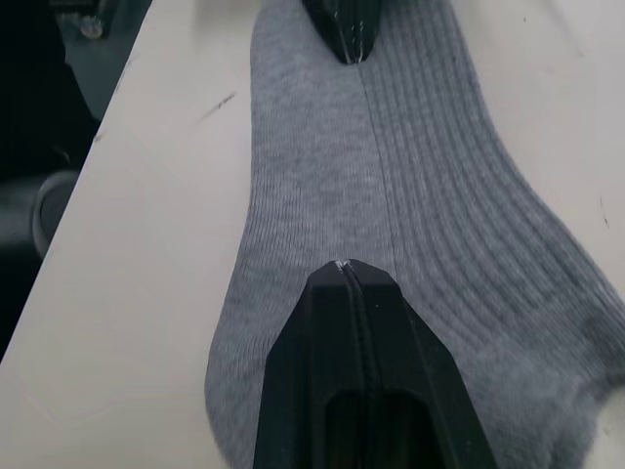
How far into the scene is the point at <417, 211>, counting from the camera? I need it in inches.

4.1 in

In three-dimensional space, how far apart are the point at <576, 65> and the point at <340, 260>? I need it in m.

0.120 m

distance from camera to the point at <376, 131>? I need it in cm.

12.0 cm

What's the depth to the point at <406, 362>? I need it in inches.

2.4 in

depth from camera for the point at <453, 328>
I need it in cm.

8.5 cm

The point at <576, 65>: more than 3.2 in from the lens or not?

yes

